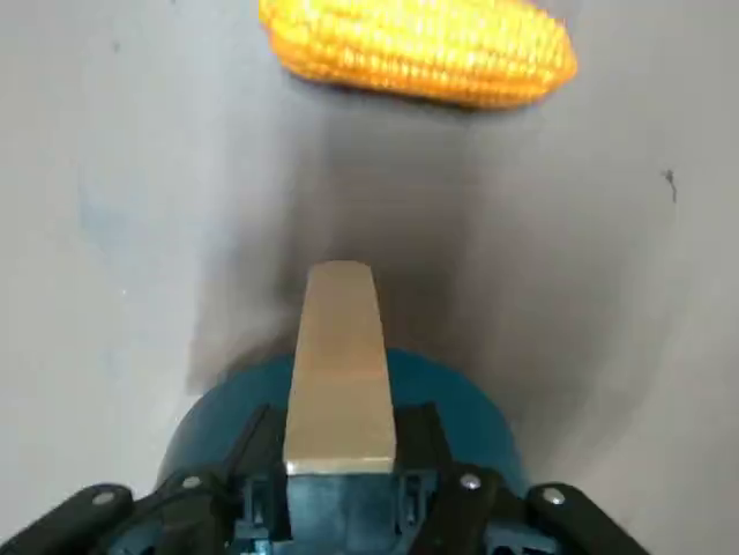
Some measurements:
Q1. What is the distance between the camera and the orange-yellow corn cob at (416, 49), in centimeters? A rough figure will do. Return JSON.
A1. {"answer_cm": 17}

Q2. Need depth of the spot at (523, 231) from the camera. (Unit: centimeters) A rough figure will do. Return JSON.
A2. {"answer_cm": 25}

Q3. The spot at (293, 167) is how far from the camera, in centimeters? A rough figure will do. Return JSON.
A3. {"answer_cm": 23}

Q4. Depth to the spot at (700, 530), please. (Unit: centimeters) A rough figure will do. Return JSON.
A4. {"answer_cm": 37}

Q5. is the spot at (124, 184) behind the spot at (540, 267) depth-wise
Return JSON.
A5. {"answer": false}

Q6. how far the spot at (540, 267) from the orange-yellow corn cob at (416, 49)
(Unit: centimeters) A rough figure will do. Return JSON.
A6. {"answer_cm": 15}

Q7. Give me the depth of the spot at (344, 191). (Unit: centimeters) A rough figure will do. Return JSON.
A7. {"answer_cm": 23}

